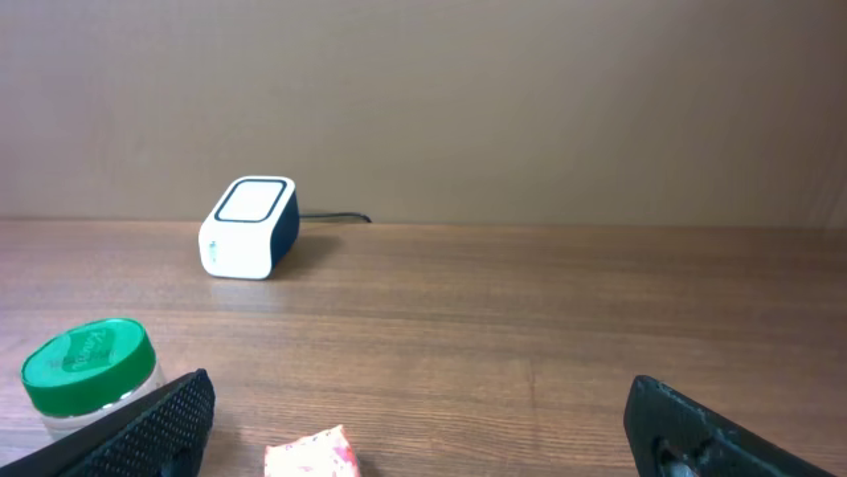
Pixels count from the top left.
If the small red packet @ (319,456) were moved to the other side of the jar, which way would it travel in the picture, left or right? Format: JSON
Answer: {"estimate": "left"}
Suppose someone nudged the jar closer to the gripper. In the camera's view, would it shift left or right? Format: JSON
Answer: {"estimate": "right"}
